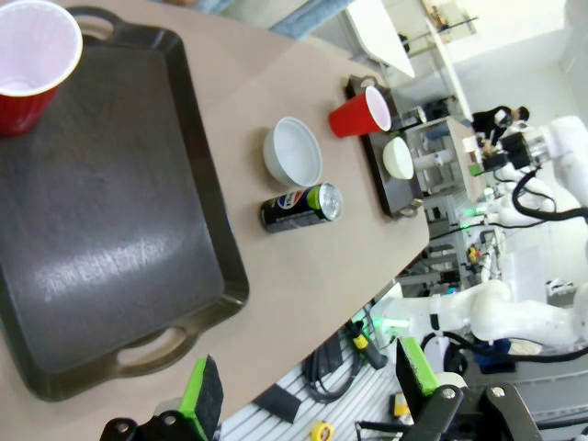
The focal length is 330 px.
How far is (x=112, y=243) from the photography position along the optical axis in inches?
12.84

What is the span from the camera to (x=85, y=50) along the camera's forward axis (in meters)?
0.32

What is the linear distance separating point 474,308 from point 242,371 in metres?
0.74

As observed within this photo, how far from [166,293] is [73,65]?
26.7 cm

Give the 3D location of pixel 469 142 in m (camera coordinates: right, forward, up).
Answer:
(1.632, 2.597, 0.755)

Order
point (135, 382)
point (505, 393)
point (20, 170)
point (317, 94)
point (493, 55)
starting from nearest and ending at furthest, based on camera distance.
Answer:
point (505, 393)
point (20, 170)
point (135, 382)
point (317, 94)
point (493, 55)

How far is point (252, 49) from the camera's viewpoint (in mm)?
575

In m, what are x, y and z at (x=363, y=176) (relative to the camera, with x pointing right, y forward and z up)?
(0.198, 0.840, 0.131)

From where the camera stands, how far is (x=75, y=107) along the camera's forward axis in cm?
30.4

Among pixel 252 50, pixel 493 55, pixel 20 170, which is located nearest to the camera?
pixel 20 170

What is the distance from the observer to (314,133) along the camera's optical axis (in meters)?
0.69

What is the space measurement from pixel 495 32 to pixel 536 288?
3907mm

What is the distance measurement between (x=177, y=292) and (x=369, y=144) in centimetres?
64.9

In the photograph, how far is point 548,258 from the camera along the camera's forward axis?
10.600 feet

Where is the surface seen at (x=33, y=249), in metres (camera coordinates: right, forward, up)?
(-0.241, 0.252, -0.021)

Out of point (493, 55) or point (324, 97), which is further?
point (493, 55)

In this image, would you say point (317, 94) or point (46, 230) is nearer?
point (46, 230)

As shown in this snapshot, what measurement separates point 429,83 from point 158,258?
5.46 metres

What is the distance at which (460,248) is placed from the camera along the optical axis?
2454 millimetres

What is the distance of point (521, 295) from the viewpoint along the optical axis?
2139 mm

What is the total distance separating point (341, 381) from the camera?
0.95 meters

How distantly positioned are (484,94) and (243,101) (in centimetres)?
526.0

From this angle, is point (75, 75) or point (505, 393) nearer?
point (505, 393)
